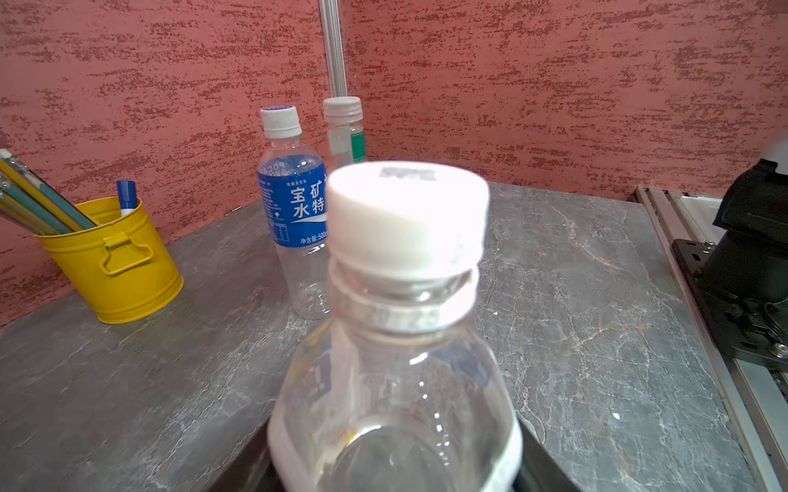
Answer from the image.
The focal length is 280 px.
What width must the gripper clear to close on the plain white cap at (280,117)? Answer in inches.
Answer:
1.1
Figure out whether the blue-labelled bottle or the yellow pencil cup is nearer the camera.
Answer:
blue-labelled bottle
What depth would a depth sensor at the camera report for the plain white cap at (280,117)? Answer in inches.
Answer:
9.0
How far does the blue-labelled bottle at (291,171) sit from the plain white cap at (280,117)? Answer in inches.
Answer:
1.6
